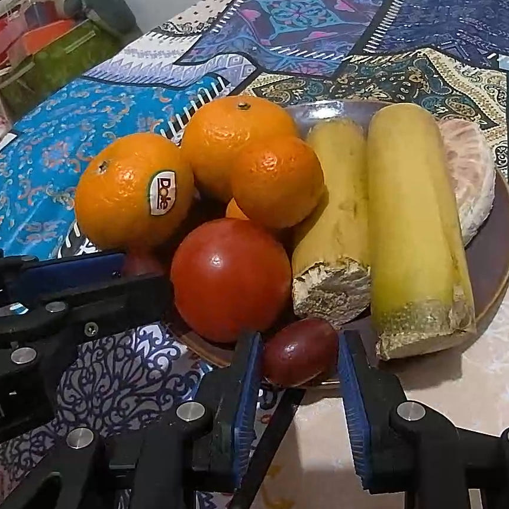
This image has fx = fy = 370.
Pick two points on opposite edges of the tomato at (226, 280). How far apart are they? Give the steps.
Physical span ≈ 4.6 cm
Edges: (173, 294), (289, 264)
Span in pixels = √((289 − 173)² + (294 − 264)²) = 120 px
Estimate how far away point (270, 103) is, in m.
0.185
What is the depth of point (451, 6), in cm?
33.9
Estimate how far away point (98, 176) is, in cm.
14.5
